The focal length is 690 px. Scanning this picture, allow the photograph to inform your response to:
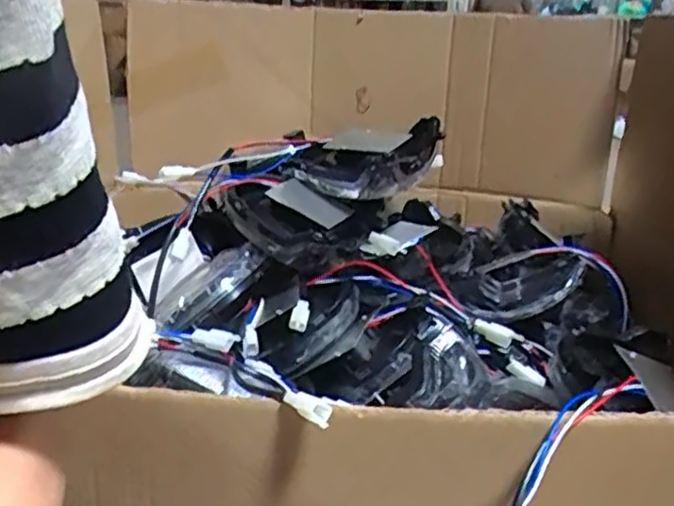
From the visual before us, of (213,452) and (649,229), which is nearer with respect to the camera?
(213,452)

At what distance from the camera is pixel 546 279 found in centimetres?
60.1

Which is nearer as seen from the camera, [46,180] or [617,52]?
[46,180]

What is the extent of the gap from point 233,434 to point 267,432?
2.1 centimetres

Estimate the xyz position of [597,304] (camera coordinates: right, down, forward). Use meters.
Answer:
(0.245, 0.048, 0.649)

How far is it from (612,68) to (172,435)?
0.66m

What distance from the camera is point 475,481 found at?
1.372ft

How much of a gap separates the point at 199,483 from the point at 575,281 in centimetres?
35.5

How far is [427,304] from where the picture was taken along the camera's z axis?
1.784ft

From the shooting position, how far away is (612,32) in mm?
792

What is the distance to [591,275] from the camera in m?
0.63

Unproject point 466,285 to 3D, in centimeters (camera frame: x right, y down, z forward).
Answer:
(10.9, 2.7, 58.2)

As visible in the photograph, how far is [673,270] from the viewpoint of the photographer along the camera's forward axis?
0.78 metres

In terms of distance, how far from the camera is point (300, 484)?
40.9 cm

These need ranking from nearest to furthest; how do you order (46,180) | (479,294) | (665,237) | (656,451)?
(46,180), (656,451), (479,294), (665,237)

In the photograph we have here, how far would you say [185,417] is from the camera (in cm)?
40.9

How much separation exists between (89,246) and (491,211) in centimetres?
66.2

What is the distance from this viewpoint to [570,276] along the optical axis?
0.58 metres

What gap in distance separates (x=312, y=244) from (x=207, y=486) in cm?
23.1

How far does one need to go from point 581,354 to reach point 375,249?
24.0 cm

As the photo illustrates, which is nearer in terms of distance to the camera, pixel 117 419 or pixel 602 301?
pixel 117 419

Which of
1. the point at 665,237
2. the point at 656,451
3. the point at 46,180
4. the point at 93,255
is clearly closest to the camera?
the point at 46,180

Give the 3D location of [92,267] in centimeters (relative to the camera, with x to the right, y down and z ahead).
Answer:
(-9.1, 0.5, 25.8)
